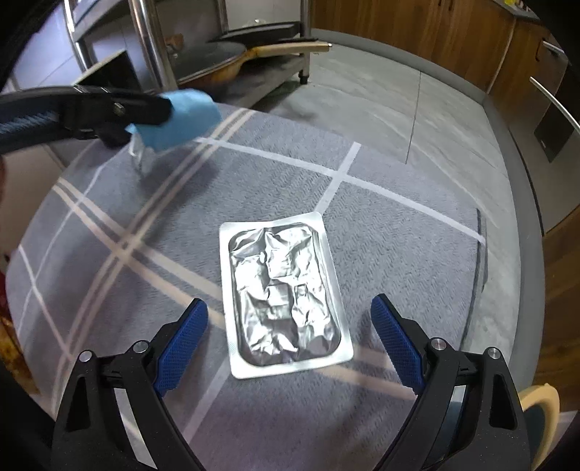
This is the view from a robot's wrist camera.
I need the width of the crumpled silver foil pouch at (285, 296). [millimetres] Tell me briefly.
Measured across, the crumpled silver foil pouch at (285, 296) comes to 68 millimetres.

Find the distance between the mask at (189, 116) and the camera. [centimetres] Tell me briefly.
Seen from the camera, the mask at (189, 116) lies at a depth of 11 centimetres.

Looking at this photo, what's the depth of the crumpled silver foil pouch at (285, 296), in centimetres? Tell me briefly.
Measured from the camera, the crumpled silver foil pouch at (285, 296) is 12 centimetres away.

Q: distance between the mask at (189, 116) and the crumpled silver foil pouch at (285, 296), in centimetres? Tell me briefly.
From the mask at (189, 116) to the crumpled silver foil pouch at (285, 296) it is 12 centimetres.

